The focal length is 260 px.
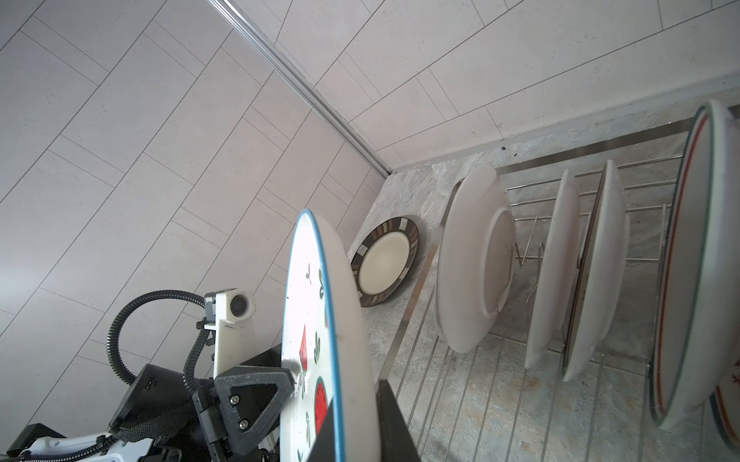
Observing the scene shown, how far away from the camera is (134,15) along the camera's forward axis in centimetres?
58.0

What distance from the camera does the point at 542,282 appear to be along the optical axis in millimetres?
186

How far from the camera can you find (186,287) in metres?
0.664

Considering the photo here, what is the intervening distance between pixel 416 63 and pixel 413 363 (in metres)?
0.537

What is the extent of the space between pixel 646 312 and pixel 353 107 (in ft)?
2.330

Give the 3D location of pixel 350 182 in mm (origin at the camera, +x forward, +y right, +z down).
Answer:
(860, -19, -204)

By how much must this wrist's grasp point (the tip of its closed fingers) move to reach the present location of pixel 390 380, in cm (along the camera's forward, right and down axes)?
(35.3, 6.0, 16.2)

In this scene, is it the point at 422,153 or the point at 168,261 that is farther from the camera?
the point at 422,153

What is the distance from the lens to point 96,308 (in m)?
0.585

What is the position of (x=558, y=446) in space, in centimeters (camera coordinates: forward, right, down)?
(25.9, 20.3, 18.5)

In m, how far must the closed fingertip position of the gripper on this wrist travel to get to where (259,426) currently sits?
0.167

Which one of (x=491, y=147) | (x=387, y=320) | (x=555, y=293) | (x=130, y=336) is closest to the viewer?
(x=555, y=293)

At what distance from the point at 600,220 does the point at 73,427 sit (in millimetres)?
980

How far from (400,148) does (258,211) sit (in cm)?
45.0

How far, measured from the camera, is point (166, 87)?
0.615 metres

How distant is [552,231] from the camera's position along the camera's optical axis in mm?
187

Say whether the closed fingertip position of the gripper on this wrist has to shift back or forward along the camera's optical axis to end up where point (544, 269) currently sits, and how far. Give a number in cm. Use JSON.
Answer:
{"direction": "forward", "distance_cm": 9.0}

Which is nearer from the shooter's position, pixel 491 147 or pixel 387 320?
pixel 387 320

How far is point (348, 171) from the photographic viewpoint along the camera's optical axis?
2.796 ft

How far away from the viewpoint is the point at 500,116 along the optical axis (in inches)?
20.69

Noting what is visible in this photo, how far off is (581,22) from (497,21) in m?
0.107

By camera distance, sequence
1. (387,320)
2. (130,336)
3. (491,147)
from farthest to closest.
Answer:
(130,336) → (491,147) → (387,320)

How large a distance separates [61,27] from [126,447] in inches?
29.80

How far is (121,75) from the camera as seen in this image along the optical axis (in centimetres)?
57.8

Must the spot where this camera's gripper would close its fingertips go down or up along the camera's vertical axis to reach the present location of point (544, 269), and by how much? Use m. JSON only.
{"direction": "up", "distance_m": 0.037}

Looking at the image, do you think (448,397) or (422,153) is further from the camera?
(422,153)

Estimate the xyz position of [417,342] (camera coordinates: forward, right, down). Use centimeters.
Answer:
(44.2, 10.4, 15.0)
